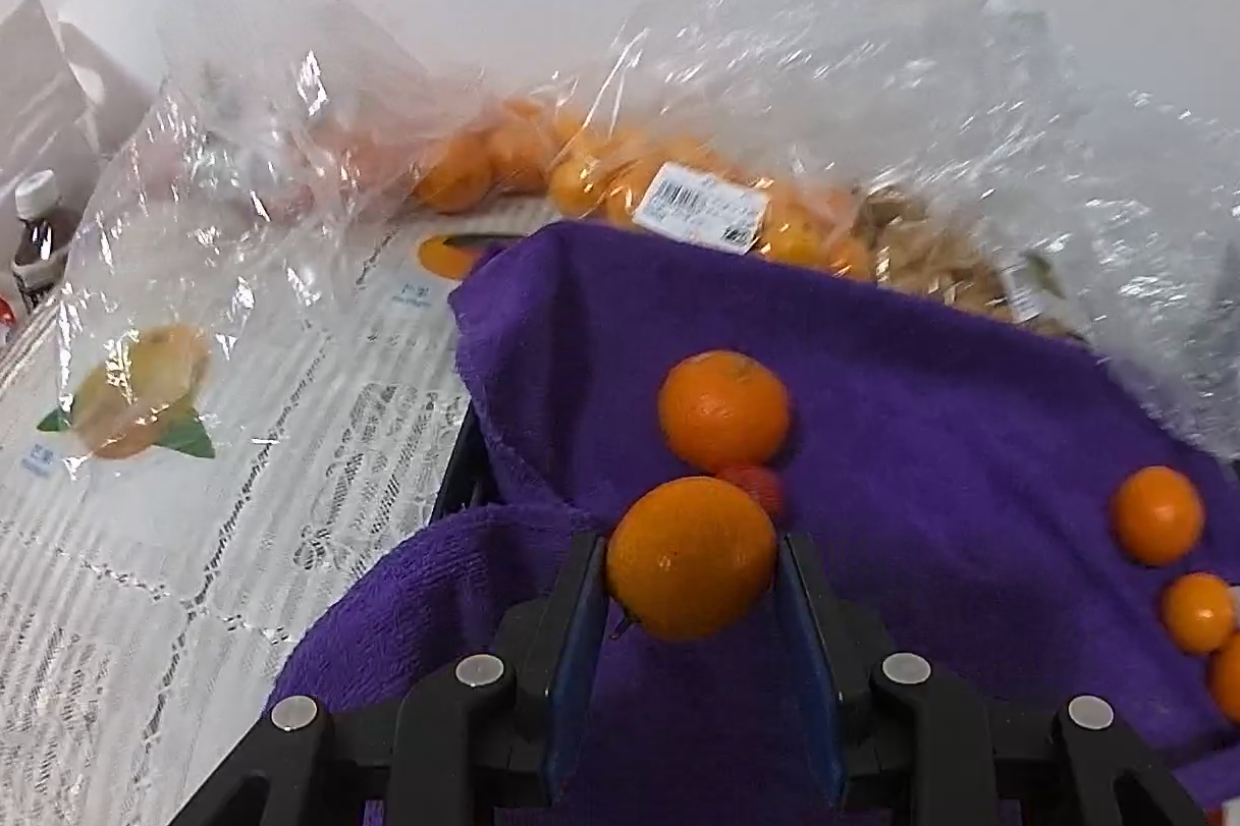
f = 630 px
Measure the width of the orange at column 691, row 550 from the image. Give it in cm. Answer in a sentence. The true width of the orange at column 691, row 550 is 3.3 centimetres.
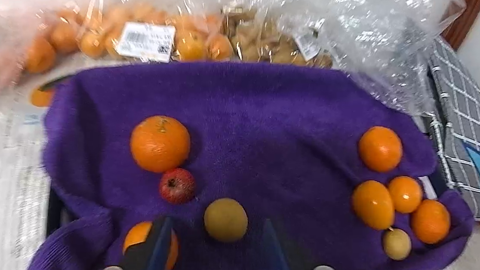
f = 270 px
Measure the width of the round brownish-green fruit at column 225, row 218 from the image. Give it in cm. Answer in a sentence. The true width of the round brownish-green fruit at column 225, row 218 is 2.7 centimetres.
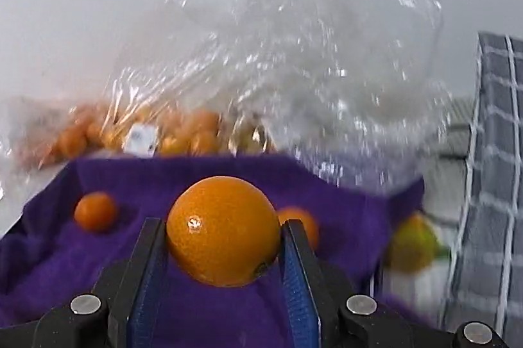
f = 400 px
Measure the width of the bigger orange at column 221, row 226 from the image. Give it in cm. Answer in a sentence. The true width of the bigger orange at column 221, row 226 is 3.2 centimetres.
